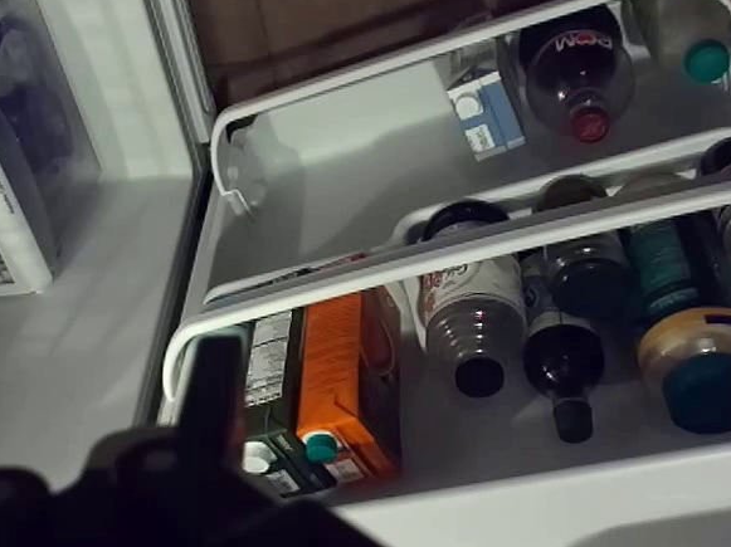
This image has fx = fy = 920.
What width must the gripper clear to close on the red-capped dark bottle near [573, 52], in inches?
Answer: 4.4
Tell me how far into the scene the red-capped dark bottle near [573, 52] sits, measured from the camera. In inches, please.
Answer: 38.0
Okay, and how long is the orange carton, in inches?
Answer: 6.6
